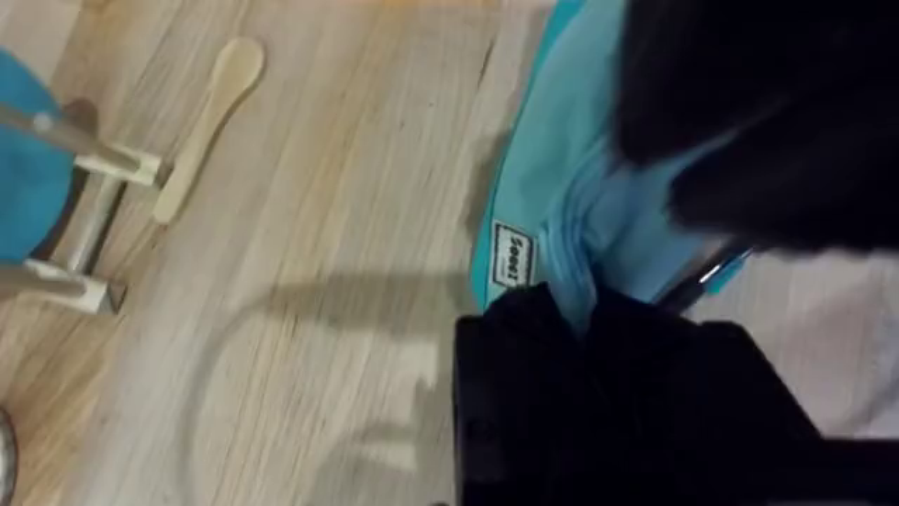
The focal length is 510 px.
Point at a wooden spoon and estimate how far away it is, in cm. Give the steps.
Pixel: (207, 127)
Endpoints: (160, 224), (253, 38)
Size in the image = √((253 − 160)² + (224 − 38)²) = 208 px
Physical size ≈ 11.3 cm
Depth = focal length × physical size ÷ size in the image = 510 × 11.3 ÷ 208 = 27.7 cm
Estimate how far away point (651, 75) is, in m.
0.090
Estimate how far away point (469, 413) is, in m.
0.103
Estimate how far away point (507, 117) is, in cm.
27.7
